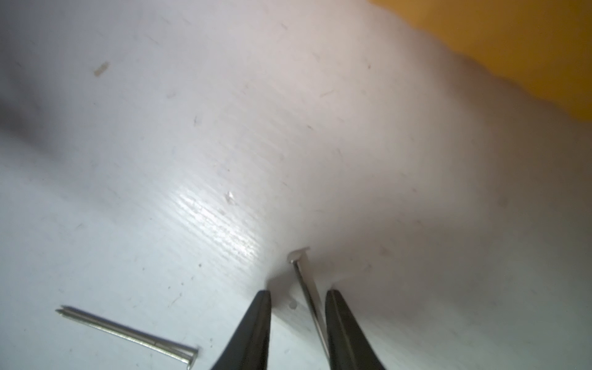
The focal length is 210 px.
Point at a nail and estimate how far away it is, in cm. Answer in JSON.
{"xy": [297, 257], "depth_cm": 8.8}
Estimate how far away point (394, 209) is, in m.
0.082
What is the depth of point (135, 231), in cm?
8.9
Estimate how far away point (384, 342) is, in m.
0.094
